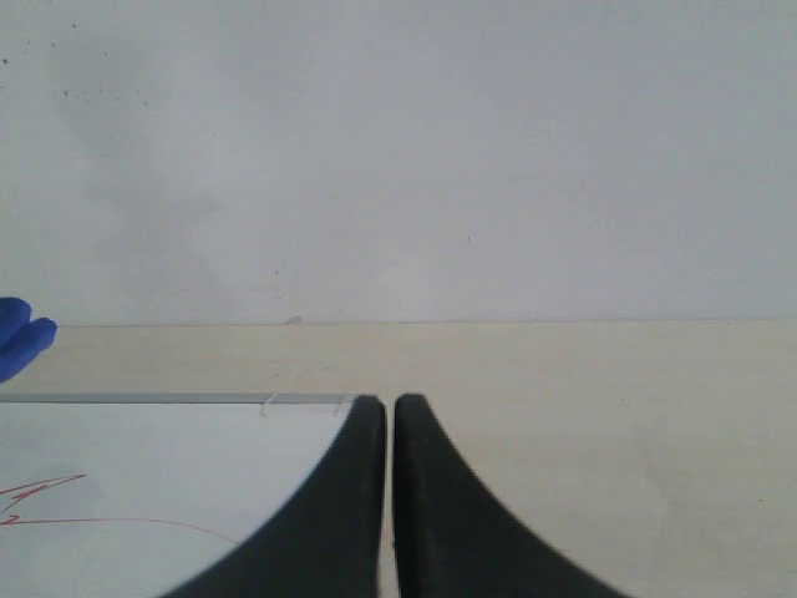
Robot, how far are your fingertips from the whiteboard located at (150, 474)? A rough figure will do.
Around 41 centimetres
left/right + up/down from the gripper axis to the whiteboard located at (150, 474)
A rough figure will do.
Left: 18 centimetres, down: 23 centimetres
